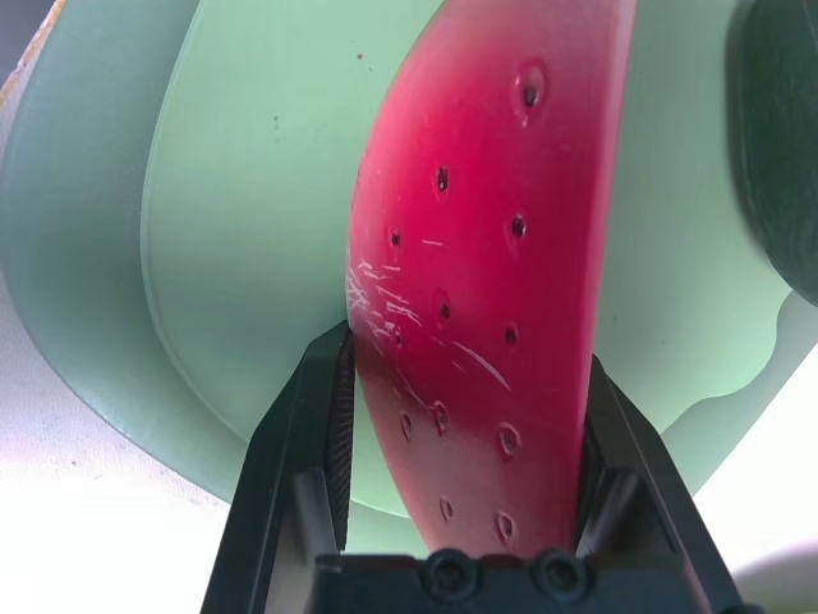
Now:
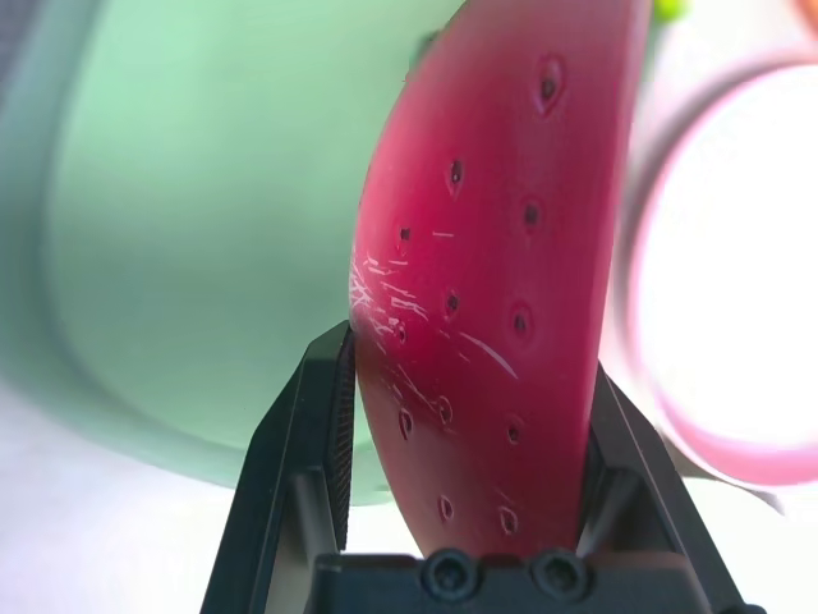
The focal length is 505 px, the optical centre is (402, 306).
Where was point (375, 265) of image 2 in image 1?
moved
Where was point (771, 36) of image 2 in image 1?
out of view
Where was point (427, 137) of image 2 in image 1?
moved
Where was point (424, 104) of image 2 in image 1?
moved
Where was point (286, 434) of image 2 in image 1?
on the gripper
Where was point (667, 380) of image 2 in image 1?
out of view
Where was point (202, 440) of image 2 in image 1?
hidden
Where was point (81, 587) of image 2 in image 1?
out of view
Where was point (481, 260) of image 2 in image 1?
moved
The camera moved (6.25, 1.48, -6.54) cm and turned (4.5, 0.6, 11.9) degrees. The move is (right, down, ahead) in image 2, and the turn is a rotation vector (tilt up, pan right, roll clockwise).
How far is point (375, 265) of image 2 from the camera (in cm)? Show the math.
Match in image 1: it moved, so can't triangulate
Depth by eye ≈ 10.9 cm
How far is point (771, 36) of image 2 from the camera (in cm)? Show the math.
Match in image 1: out of view, so can't triangulate
Depth by eye ≈ 23.7 cm
